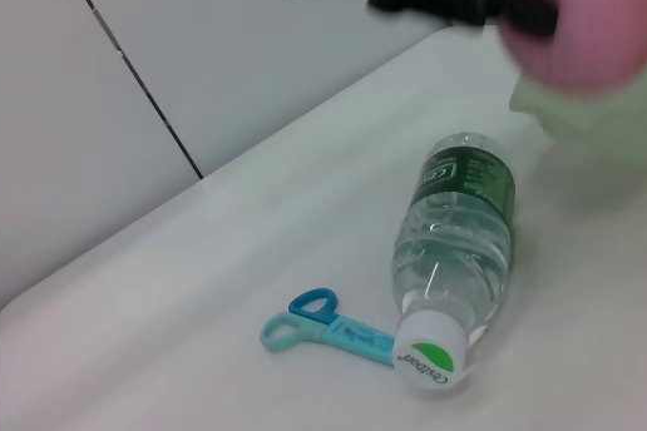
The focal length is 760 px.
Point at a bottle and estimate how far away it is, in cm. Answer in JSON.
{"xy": [453, 243], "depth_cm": 37.2}
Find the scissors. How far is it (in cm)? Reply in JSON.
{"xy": [322, 327], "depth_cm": 43.8}
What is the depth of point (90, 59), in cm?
80.3
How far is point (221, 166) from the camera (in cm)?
88.5
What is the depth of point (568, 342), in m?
0.346
